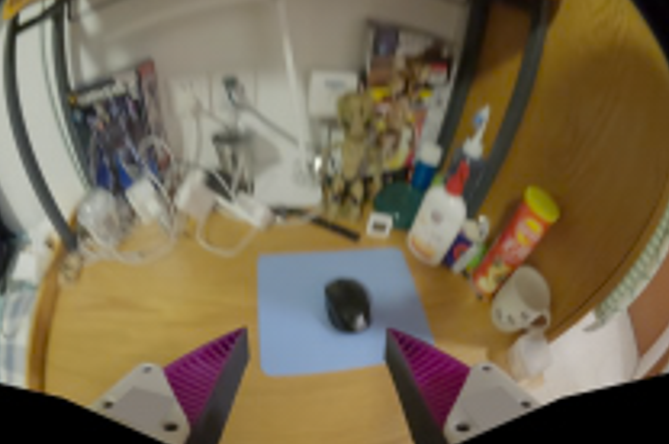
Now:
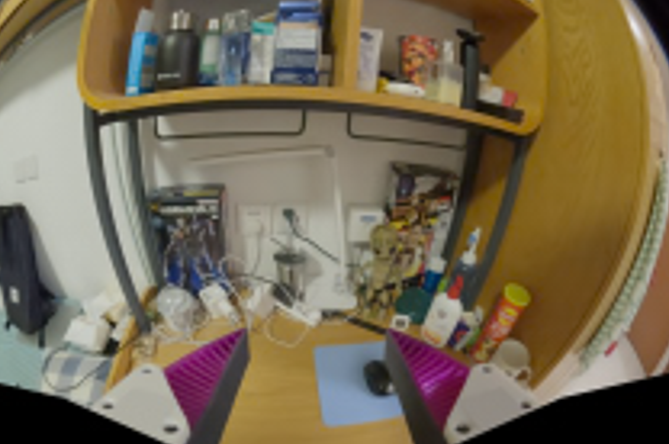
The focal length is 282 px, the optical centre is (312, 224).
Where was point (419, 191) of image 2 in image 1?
[405, 51]
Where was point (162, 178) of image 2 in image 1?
[88, 69]
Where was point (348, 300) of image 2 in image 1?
[311, 194]
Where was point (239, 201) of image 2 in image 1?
[169, 74]
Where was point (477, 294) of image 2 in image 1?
[483, 199]
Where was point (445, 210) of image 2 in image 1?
[441, 84]
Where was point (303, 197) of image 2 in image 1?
[248, 60]
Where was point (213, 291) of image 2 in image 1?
[141, 188]
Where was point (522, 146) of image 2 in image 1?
[542, 13]
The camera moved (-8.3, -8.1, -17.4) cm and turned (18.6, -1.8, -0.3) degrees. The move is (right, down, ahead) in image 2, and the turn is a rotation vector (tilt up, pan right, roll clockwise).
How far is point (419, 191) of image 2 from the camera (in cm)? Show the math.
Same point in image 1: (405, 51)
Lens distortion: too large to triangulate
Depth by eye ≈ 67.0 cm
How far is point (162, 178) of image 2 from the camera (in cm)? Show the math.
Same point in image 1: (88, 69)
Lens distortion: too large to triangulate
Depth by eye ≈ 65.7 cm
